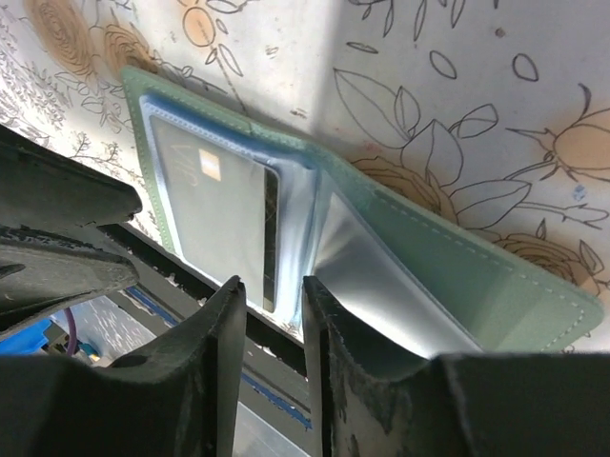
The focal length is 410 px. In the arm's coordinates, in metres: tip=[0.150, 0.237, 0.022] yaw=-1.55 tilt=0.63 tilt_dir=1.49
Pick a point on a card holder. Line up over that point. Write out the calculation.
Card holder: at (444, 292)
Going straight down, the gripper lands at: (288, 266)
Gap right in the picture ≈ 0.053 m
Gap up in the picture ≈ 0.025 m, ignoring height (the point only appears below the landing spot because of the viewpoint)
Picture right, in the arm's axes = (cos(yaw), sin(yaw)) = (cos(-1.55), sin(-1.55)) = (0.021, -1.000)
Picture up, in the arm's axes = (-sin(yaw), cos(yaw)) = (1.000, 0.021)
Move = gap right × picture right + gap up × picture up = 0.053 × (0.021, -1.000) + 0.025 × (1.000, 0.021) = (0.026, -0.052) m
Target = tip + move = (0.150, 0.237) + (0.026, -0.052) = (0.176, 0.185) m
Length of the move = √(0.026² + (-0.052)²) = 0.058 m
Lined up before moving (within 0.02 m)? 0.058 ≥ 0.02, so no
